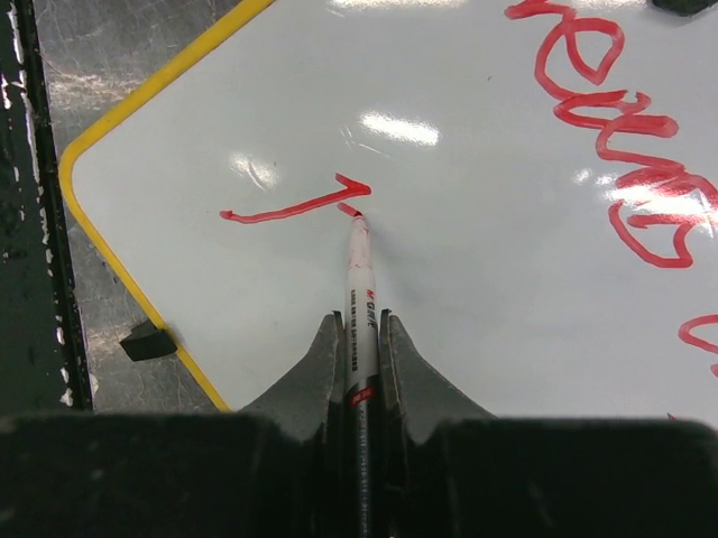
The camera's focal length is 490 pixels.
(1) camera to the white marker at [359, 280] distance pls
A. 19.6 inches B. 6.1 inches C. 10.9 inches D. 35.0 inches
Solution: B. 6.1 inches
(2) Is the point at [168, 398] further back in the scene than the board at [482, 291]?
A. Yes B. No
Solution: A. Yes
(3) What depth does the camera see the point at [689, 232] at?
A. 3.2 inches B. 6.1 inches
Solution: B. 6.1 inches
(4) is the camera less than 3 inches away from the short stroke at [350, 210]
A. Yes B. No
Solution: B. No
(5) Please tell me the depth of the point at [196, 247] as seen from the camera.
A. 26.0 inches B. 12.3 inches C. 17.8 inches D. 8.4 inches
Solution: D. 8.4 inches
(6) How far is the white marker at [359, 280] to the board at [482, 291]?
A. 1.5 inches B. 2.2 inches
Solution: B. 2.2 inches
